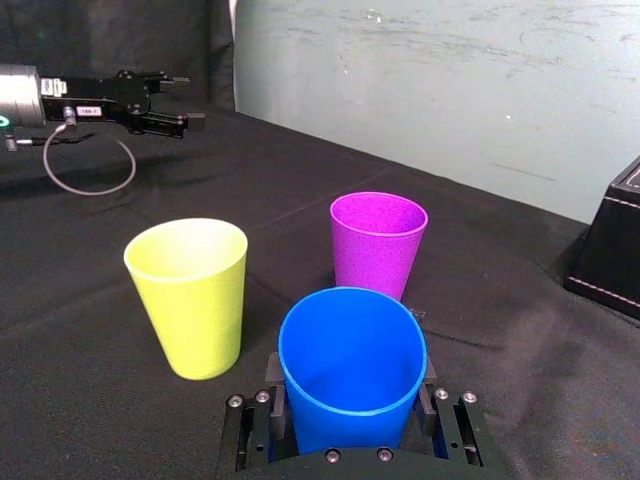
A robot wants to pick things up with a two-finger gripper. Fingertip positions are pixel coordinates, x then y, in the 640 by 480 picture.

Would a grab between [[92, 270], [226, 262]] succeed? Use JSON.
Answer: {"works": false, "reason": "finger_hits_object"}

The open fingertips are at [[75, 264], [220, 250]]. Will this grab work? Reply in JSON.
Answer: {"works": false, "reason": "slips"}

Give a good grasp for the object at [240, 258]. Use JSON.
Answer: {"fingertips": [[114, 303], [267, 276]]}

